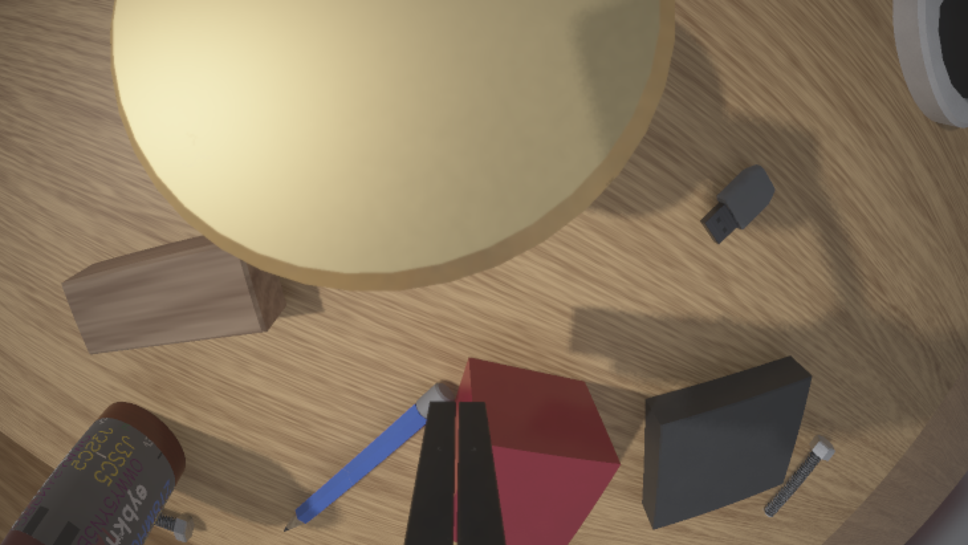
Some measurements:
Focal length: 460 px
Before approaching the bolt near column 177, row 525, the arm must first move 17.4 cm left and 13.8 cm down.
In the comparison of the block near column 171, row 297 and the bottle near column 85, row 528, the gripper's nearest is the block.
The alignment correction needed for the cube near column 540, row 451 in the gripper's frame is 2.6 cm right and 2.9 cm down.
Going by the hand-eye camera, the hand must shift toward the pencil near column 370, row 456 down.
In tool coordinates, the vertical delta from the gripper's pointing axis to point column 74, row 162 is 7.3 cm up.
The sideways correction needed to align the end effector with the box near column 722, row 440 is 12.4 cm right.
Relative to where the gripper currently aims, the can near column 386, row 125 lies 0.7 cm left and 6.8 cm up.
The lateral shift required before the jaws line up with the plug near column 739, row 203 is 10.8 cm right.
